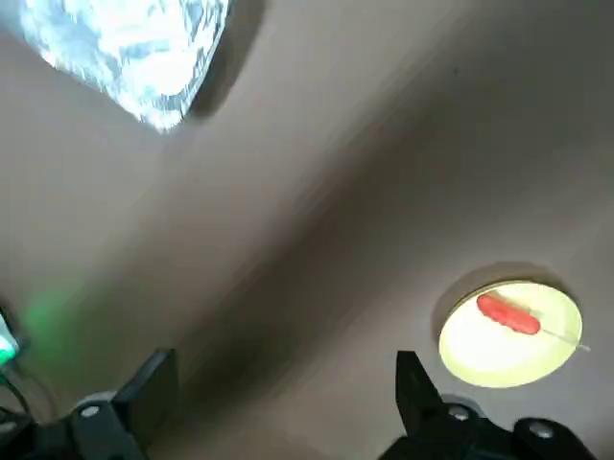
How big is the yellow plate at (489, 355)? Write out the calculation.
Real size ≈ 18.6 cm
Edge pixels: (440, 334), (580, 334)
Size in the image = 580 − 440 = 140 px
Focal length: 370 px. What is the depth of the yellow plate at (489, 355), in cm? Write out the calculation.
Depth = focal length × real size ÷ size in the image = 370 × 18.6 ÷ 140 = 49.2 cm
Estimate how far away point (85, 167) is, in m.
0.442
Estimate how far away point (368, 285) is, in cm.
49.7
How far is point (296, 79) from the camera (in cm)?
38.7
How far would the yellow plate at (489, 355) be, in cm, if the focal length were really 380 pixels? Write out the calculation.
Depth = focal length × real size ÷ size in the image = 380 × 18.6 ÷ 140 = 50.5 cm
